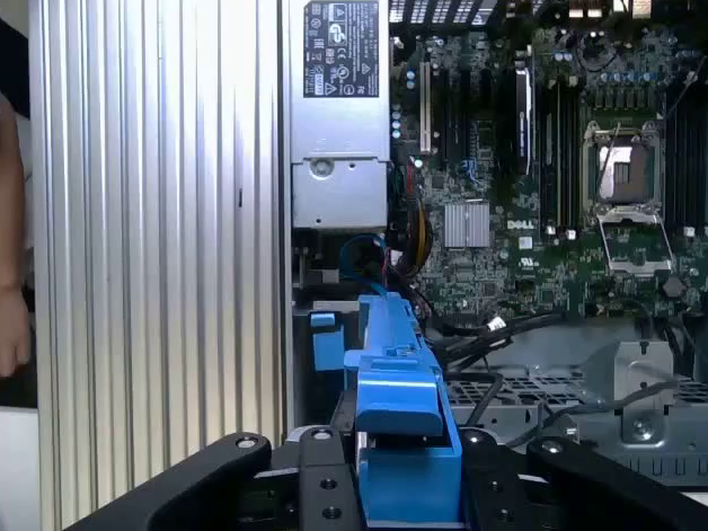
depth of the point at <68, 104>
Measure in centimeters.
46.1 centimeters
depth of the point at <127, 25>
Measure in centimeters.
46.0 centimeters
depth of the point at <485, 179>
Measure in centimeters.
43.5 centimeters
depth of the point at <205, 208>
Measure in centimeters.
46.5 centimeters
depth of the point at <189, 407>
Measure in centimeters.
46.8 centimeters
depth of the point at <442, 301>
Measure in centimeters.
44.0 centimeters
